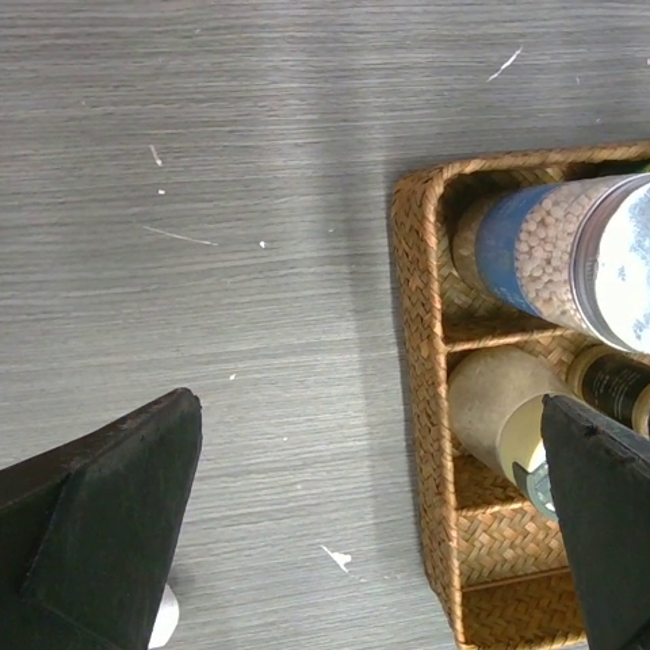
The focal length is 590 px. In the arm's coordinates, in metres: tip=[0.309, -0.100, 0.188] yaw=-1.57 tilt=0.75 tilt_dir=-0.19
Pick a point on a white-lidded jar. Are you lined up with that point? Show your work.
White-lidded jar: pixel (616, 253)
Spot straight below the gripper: (319, 317)
Offset right in the picture ≈ 0.079 m
Offset up in the picture ≈ 0.037 m
Picture right, in the arm's axes = (cos(yaw), sin(yaw)) = (cos(-1.57), sin(-1.57)) = (0.001, -1.000)
Picture up, in the arm's axes = (-sin(yaw), cos(yaw)) = (1.000, 0.001)
Move = offset right × picture right + offset up × picture up = 0.079 × (0.001, -1.000) + 0.037 × (1.000, 0.001) = (0.037, -0.079) m
Goal = tip + move = (0.309, -0.100) + (0.037, -0.079) = (0.346, -0.179) m
Length of the move = √(0.037² + (-0.079)²) = 0.087 m
Lined up (within 0.02 m)? 0.087 ≥ 0.02, so no
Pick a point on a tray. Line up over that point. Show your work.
Tray: pixel (500, 581)
Spot straight below the gripper: (319, 317)
Offset right in the picture ≈ 0.110 m
Offset up in the picture ≈ -0.167 m
Picture right, in the arm's axes = (cos(yaw), sin(yaw)) = (cos(-1.57), sin(-1.57)) = (0.001, -1.000)
Picture up, in the arm's axes = (-sin(yaw), cos(yaw)) = (1.000, 0.001)
Move = offset right × picture right + offset up × picture up = 0.110 × (0.001, -1.000) + (-0.167) × (1.000, 0.001) = (-0.167, -0.110) m
Goal = tip + move = (0.309, -0.100) + (-0.167, -0.110) = (0.142, -0.210) m
Length of the move = √((-0.167)² + (-0.110)²) = 0.200 m
Lined up before the move (within 0.02 m)? 0.200 ≥ 0.02, so no
